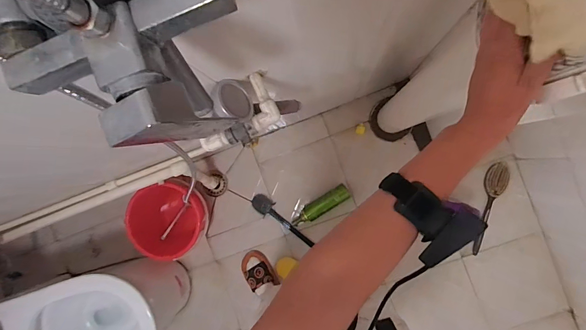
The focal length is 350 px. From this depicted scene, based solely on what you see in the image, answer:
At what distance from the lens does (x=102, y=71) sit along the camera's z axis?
24.2 centimetres

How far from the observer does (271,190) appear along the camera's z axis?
1.378m

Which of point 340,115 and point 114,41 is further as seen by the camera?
point 340,115

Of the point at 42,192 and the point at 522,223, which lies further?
the point at 522,223

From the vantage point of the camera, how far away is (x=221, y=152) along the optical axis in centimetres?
134.7

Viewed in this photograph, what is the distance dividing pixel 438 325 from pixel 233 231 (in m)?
0.875

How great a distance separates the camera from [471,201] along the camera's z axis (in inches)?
55.68

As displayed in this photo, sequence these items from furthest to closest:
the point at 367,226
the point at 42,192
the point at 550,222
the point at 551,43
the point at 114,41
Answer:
1. the point at 550,222
2. the point at 42,192
3. the point at 367,226
4. the point at 551,43
5. the point at 114,41

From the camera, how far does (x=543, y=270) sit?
51.05 inches

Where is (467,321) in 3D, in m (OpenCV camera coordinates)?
(0.668, 0.597, 1.330)

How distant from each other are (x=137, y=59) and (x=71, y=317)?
116.0 cm

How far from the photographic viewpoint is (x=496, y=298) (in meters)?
1.318

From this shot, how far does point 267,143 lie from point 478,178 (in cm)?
85.4

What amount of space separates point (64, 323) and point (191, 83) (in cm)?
106.8

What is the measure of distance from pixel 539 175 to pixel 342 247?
49.74 inches

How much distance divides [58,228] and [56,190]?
33.1cm

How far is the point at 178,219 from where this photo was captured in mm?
1332

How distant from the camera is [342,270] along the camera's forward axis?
339 mm

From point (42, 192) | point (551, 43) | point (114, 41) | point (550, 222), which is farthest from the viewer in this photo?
point (550, 222)

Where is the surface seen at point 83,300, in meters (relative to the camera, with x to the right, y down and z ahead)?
(-0.657, 0.425, 1.112)

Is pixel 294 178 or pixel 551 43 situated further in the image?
pixel 294 178

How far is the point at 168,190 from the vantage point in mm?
1233

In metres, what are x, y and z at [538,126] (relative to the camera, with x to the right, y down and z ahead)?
(0.866, -0.136, 1.225)
